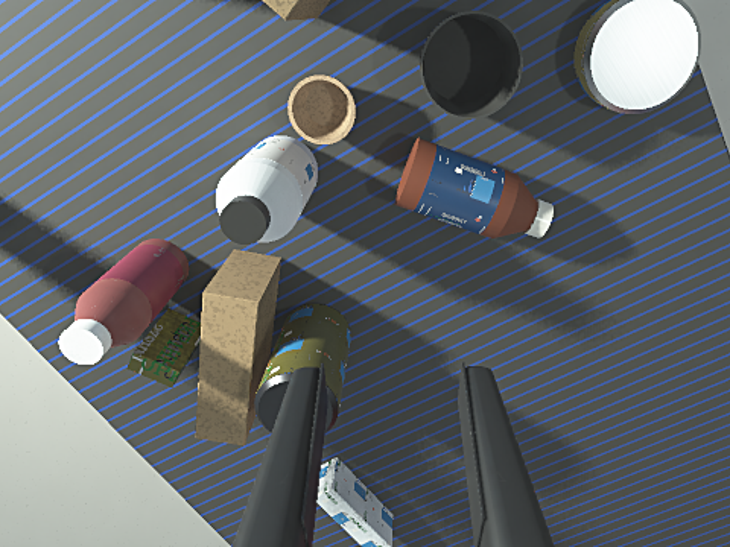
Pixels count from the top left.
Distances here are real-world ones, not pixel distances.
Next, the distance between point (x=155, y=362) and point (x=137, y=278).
About 0.08 m
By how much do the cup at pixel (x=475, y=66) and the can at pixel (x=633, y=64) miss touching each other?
About 0.05 m
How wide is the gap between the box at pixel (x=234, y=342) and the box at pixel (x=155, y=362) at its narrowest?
About 0.02 m
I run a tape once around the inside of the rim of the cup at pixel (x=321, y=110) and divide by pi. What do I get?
About 0.04 m
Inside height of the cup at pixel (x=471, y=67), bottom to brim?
About 0.06 m
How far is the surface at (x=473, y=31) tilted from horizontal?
About 0°
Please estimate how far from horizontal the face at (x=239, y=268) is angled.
About 90°
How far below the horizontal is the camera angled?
About 65°
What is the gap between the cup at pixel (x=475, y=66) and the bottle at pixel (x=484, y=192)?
About 0.03 m
